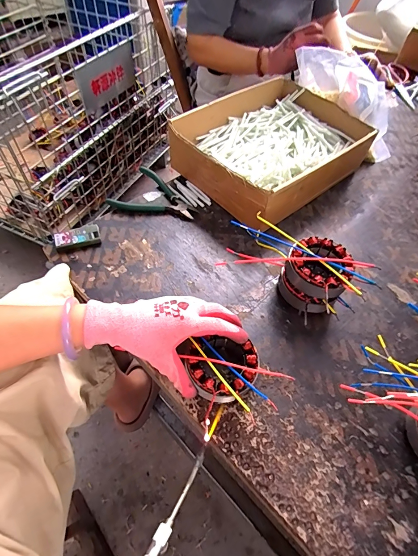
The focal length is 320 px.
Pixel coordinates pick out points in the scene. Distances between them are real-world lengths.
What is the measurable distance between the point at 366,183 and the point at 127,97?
2.673 feet

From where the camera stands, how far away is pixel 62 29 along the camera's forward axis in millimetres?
1462

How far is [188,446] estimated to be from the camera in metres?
0.716

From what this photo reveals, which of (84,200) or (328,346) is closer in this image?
(328,346)

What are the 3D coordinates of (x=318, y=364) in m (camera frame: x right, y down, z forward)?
(0.143, 0.115, 0.412)

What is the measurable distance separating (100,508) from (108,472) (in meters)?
0.076

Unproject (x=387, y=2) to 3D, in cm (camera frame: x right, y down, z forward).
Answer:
(61.7, -94.6, 115.3)

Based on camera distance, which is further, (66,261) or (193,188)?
(193,188)

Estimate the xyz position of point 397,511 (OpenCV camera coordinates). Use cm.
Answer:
(19.6, 24.4, 32.0)

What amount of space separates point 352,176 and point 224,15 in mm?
541

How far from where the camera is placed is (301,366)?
0.409 m

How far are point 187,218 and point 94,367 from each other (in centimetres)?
28.4

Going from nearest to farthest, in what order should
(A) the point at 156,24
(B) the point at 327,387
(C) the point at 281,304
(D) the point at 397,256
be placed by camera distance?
(B) the point at 327,387 → (C) the point at 281,304 → (D) the point at 397,256 → (A) the point at 156,24

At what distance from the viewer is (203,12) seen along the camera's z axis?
828 millimetres

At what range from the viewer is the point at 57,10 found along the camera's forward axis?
136.7 cm

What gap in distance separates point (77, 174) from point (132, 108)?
0.304 meters

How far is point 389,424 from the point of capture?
373mm

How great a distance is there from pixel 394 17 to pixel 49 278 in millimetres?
1390

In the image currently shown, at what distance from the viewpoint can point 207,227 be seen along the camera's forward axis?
54.4cm

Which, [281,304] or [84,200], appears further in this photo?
[84,200]

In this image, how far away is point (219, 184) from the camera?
1.744 ft

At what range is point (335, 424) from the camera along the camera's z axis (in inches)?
14.52

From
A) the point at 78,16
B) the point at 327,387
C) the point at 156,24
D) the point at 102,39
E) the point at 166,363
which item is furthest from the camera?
the point at 78,16
